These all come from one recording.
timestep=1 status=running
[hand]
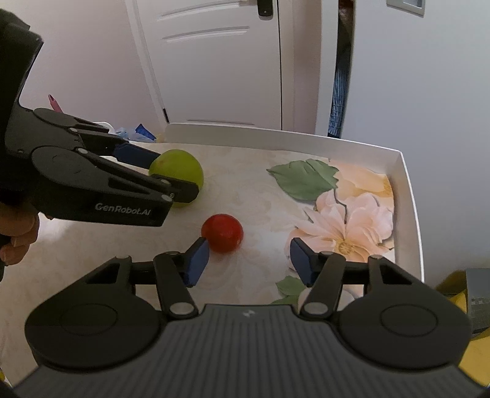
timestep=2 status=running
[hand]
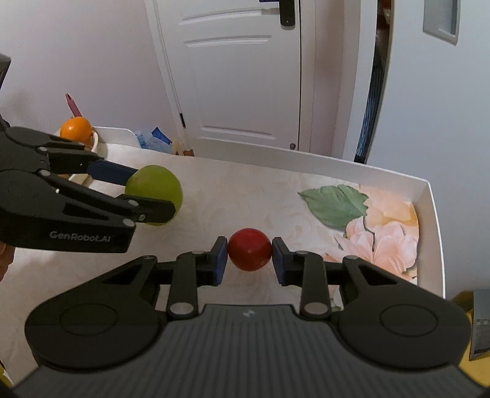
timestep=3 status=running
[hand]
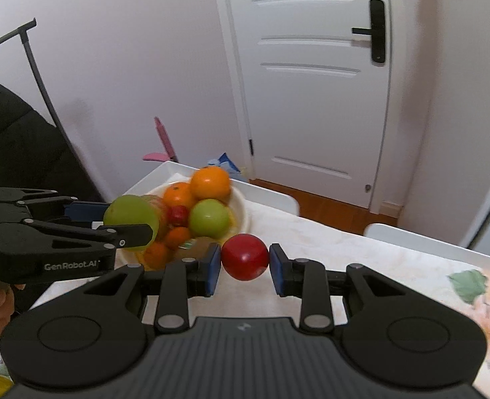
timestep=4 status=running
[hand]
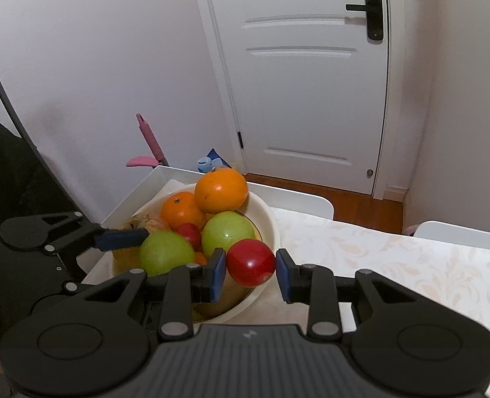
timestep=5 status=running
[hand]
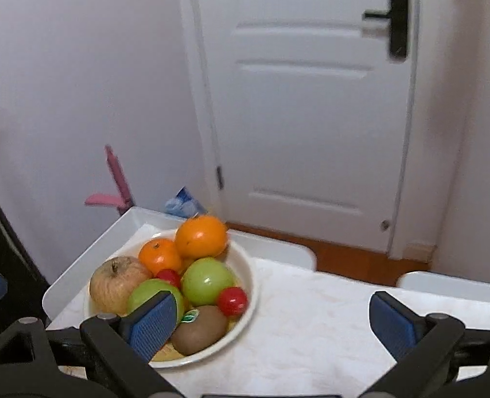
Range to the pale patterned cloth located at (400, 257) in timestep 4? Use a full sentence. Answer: The depth of the pale patterned cloth located at (400, 257) in timestep 4 is 24.3 centimeters.
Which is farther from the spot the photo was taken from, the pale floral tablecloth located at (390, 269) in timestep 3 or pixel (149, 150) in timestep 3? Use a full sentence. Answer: Between the pale floral tablecloth located at (390, 269) in timestep 3 and pixel (149, 150) in timestep 3, the more distant from the lens is pixel (149, 150) in timestep 3.
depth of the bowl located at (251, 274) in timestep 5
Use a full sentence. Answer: Looking through the camera, the bowl located at (251, 274) in timestep 5 is about 38.9 centimeters away.
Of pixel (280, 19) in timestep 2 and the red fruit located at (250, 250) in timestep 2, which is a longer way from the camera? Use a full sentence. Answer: Looking at pixel (280, 19) in timestep 2 and the red fruit located at (250, 250) in timestep 2, the one further back is pixel (280, 19) in timestep 2.
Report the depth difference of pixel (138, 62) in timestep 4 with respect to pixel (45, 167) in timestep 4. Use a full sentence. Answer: Along the depth axis, pixel (138, 62) in timestep 4 lies beyond pixel (45, 167) in timestep 4 by 35.3 centimeters.
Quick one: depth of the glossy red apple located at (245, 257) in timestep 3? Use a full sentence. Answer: Seen from the camera, the glossy red apple located at (245, 257) in timestep 3 lies at a depth of 13.6 centimeters.
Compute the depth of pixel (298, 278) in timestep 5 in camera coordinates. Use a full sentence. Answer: The camera's distance to pixel (298, 278) in timestep 5 comes out to 41.7 centimeters.
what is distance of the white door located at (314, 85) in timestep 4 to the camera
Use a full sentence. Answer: From where the picture was taken, the white door located at (314, 85) in timestep 4 is about 101.9 centimeters away.
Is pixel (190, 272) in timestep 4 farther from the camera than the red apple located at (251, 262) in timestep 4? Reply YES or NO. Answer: NO
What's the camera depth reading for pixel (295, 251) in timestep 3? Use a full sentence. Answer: The estimated depth of pixel (295, 251) in timestep 3 from the camera is 31.9 centimeters.
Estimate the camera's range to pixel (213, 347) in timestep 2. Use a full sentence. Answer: Measured from the camera, pixel (213, 347) in timestep 2 is 4.2 centimeters away.
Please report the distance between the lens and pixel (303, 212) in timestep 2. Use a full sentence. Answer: The camera is separated from pixel (303, 212) in timestep 2 by 21.6 centimeters.
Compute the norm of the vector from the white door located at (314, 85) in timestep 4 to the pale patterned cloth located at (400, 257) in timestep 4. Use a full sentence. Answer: A straight line from the white door located at (314, 85) in timestep 4 to the pale patterned cloth located at (400, 257) in timestep 4 would be 96.6 centimeters long.
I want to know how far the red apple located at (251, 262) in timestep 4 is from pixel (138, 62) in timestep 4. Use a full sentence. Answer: The red apple located at (251, 262) in timestep 4 and pixel (138, 62) in timestep 4 are 91.1 centimeters apart.
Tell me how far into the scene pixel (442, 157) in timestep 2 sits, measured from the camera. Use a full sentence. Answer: In camera coordinates, pixel (442, 157) in timestep 2 has a depth of 21.9 centimeters.
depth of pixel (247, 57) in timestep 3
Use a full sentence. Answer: The z-distance from the camera to pixel (247, 57) in timestep 3 is 111.9 centimeters.
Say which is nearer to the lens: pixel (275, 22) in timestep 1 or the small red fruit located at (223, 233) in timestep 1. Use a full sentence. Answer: Out of pixel (275, 22) in timestep 1 and the small red fruit located at (223, 233) in timestep 1, closest to the camera is the small red fruit located at (223, 233) in timestep 1.
